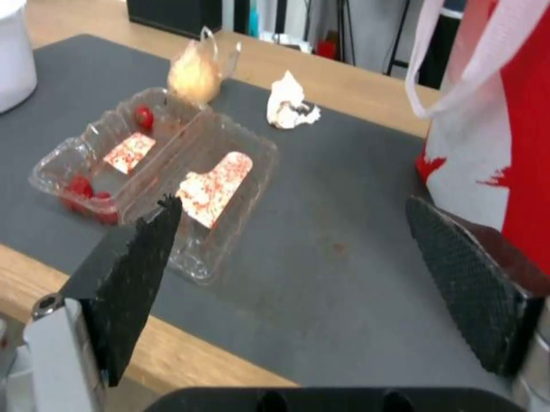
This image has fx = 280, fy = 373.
Q1. Tell me how far into the scene the tray at (161, 171) sits, measured from the camera. Use m. Roughly is fine. Answer in a sentence.
A1. The scene depth at the tray at (161, 171) is 0.33 m.

Q2. Is the spot at pixel (314, 20) located more distant from the camera compared to the takeout bag at (492, 149)?
A2. yes

Q3. How much farther into the scene does the spot at pixel (326, 115) lie than the spot at pixel (352, 258), in m? Roughly is fine. Answer in a sentence.
A3. The depth of the spot at pixel (326, 115) exceeds that of the spot at pixel (352, 258) by 0.20 m.

